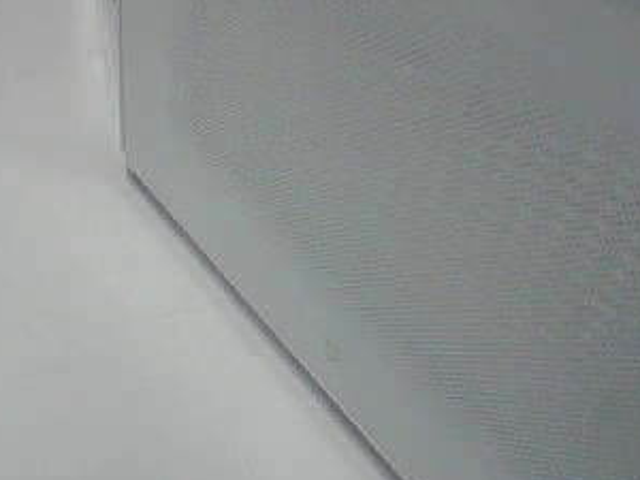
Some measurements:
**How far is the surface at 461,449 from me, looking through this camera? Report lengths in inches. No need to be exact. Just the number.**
15

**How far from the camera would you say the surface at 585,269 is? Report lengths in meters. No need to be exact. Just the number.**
0.29

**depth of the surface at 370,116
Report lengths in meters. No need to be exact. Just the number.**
0.35

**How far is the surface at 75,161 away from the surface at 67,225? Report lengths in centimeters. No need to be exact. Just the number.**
5

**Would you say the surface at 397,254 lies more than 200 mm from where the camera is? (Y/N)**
Y.

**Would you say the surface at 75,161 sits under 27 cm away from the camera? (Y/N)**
N.

